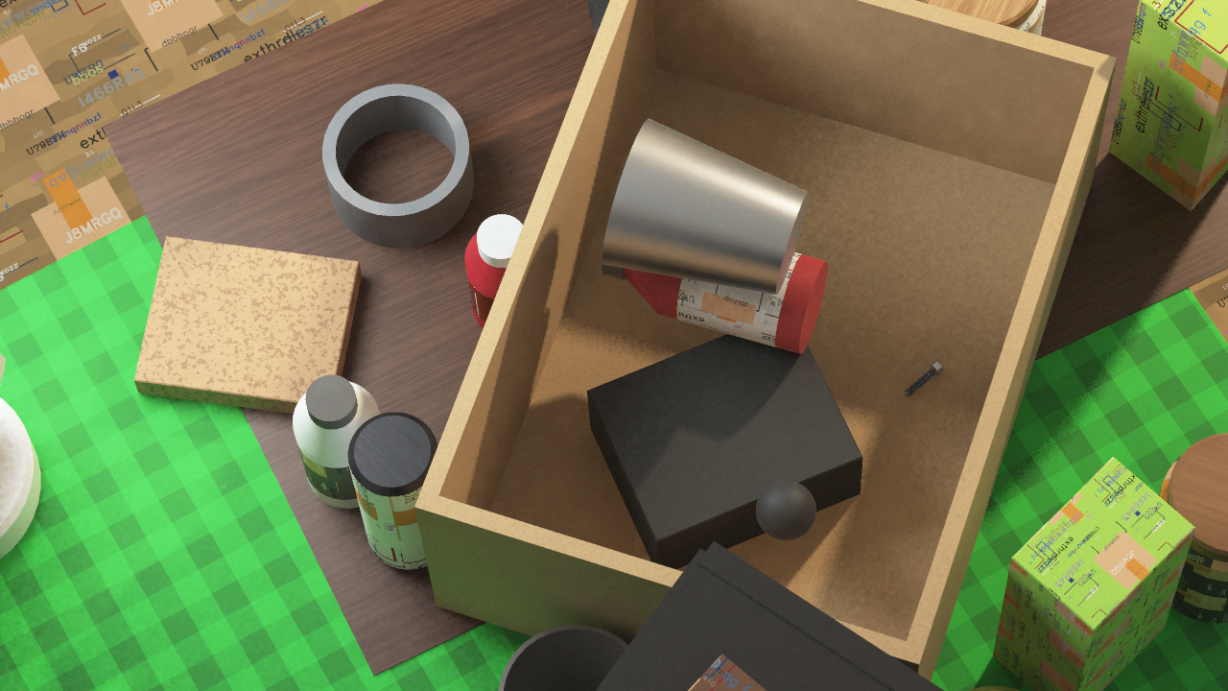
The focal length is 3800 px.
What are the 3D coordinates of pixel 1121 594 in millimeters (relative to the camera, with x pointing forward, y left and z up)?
(2127, -285, -139)

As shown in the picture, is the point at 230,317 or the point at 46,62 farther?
the point at 46,62

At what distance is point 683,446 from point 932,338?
19.3 cm

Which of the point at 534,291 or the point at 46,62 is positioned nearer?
the point at 534,291

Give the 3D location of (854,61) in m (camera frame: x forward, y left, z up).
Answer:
(2.355, -0.149, 0.176)

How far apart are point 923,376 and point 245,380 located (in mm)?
421

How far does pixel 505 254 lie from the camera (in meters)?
2.300

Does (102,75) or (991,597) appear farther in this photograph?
(102,75)

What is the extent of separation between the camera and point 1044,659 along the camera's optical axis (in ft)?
7.299

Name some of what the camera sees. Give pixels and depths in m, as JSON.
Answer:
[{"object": "cup", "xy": [701, 215], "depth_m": 2.200}]

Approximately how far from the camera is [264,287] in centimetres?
238.2

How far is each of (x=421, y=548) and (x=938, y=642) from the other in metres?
0.316

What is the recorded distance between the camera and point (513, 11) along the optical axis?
8.133 feet

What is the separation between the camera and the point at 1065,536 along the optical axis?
7.025 feet

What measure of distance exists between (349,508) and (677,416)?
21.6 centimetres

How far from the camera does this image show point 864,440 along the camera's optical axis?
2350 millimetres

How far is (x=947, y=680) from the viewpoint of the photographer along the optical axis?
2.291 meters

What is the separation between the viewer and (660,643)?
1.953 metres
